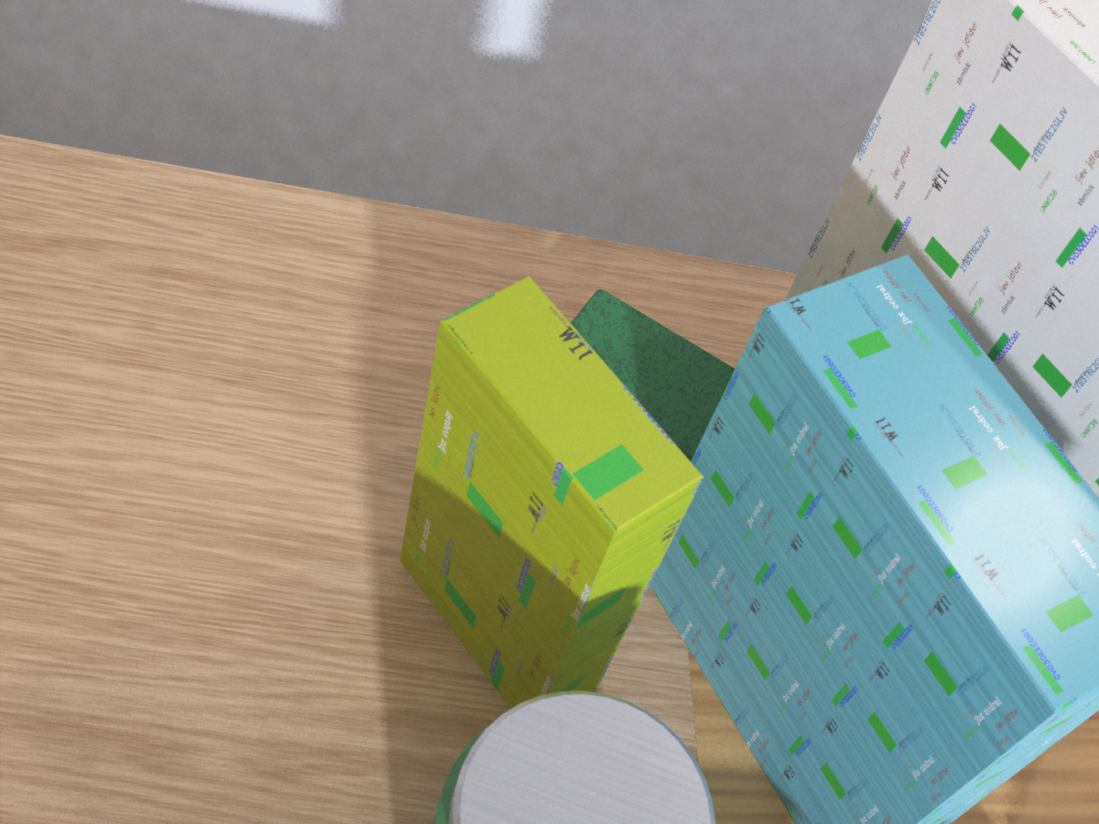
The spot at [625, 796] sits 44.4 centimeters from the camera.
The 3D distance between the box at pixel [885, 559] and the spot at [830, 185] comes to 64.2 centimeters.
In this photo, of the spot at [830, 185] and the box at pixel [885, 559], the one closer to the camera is the box at pixel [885, 559].
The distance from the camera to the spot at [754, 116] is 102.4 centimeters.
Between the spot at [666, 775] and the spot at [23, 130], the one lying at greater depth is the spot at [23, 130].
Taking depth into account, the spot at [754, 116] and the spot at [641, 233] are 15.2 centimeters apart.
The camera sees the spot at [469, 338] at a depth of 48.7 centimeters.
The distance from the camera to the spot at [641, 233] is 113.9 centimeters.
